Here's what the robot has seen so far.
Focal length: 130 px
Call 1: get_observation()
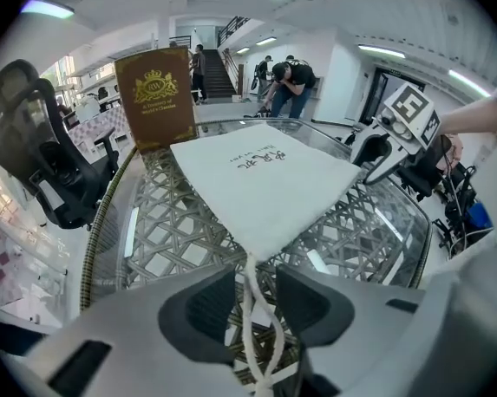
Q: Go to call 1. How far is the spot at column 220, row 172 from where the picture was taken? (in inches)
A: From the lens, the spot at column 220, row 172 is about 8.0 in away.
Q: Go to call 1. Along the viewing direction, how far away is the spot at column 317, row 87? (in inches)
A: The camera sees the spot at column 317, row 87 at a depth of 104.3 in.
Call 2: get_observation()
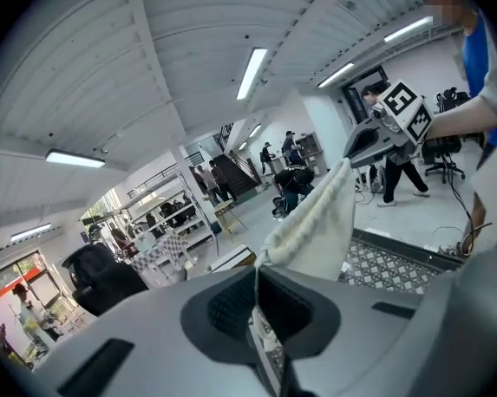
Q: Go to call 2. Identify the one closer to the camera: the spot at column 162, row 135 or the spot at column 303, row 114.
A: Between the spot at column 162, row 135 and the spot at column 303, row 114, the one that comes first in depth is the spot at column 162, row 135.
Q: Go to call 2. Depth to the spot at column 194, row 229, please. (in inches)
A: Looking through the camera, the spot at column 194, row 229 is about 152.9 in away.
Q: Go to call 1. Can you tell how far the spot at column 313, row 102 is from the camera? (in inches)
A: The camera is separated from the spot at column 313, row 102 by 115.8 in.
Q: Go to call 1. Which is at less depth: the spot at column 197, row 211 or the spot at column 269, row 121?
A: In the comparison between the spot at column 197, row 211 and the spot at column 269, row 121, the closer to the camera is the spot at column 197, row 211.
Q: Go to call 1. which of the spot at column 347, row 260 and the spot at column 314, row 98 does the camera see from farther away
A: From the camera's viewpoint, the farther of the spot at column 347, row 260 and the spot at column 314, row 98 is the spot at column 314, row 98.
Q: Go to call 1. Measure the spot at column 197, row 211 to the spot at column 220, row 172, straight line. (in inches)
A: Measured in 3D, the distance from the spot at column 197, row 211 to the spot at column 220, row 172 is 2.9 in.
